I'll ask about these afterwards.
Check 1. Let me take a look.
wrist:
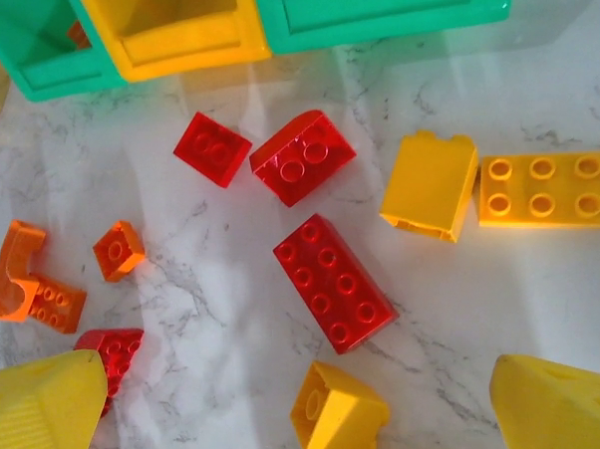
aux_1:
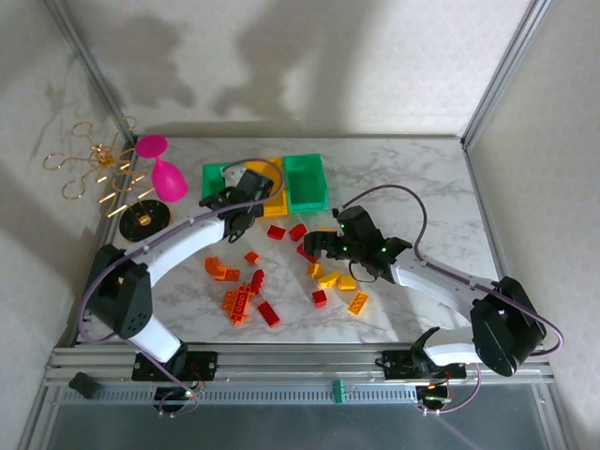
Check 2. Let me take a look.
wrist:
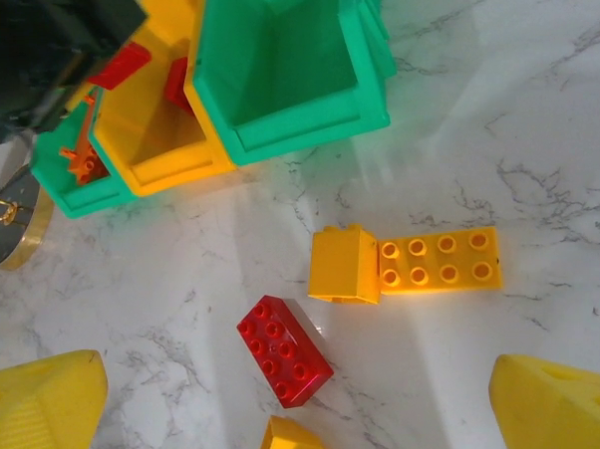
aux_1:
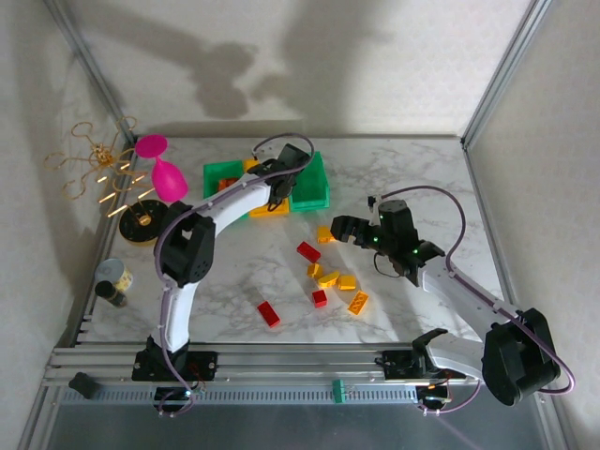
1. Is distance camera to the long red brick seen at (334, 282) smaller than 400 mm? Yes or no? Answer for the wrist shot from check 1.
Yes.
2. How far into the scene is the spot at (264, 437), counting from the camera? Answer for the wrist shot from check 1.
209 mm.
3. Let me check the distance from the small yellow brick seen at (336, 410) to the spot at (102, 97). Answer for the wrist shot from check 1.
312 mm.
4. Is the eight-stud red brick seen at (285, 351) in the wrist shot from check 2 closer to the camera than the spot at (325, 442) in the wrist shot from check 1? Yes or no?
No.
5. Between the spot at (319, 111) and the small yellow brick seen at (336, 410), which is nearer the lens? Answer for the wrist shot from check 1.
The small yellow brick seen at (336, 410).
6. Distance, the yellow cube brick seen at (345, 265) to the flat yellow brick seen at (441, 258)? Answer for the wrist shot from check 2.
52 mm.
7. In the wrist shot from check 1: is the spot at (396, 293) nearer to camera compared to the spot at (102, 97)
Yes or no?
Yes.
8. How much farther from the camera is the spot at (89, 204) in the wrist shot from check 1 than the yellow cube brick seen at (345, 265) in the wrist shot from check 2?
93 mm.
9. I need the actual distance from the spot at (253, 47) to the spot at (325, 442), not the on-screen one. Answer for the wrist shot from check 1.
206 mm.
